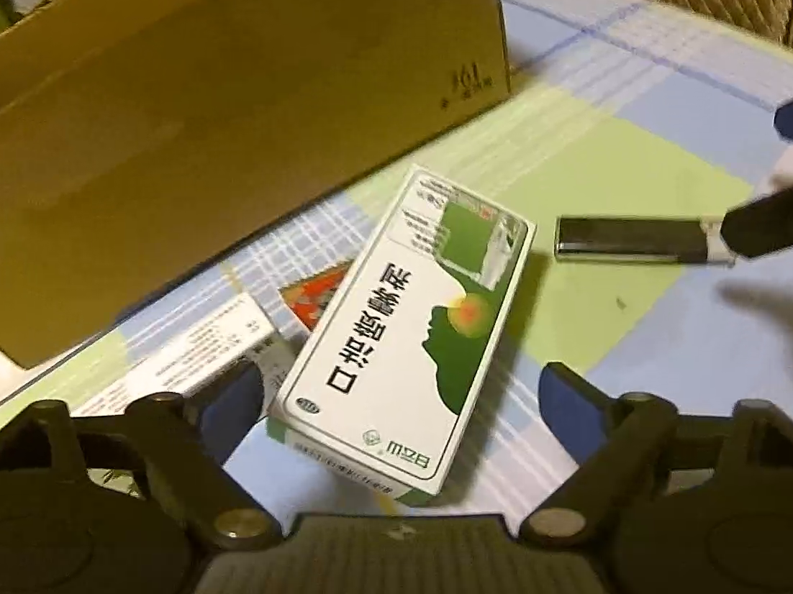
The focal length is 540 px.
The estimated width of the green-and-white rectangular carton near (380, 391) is 5.5 cm.
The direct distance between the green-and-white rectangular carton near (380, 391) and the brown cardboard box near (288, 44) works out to 15.5 cm.
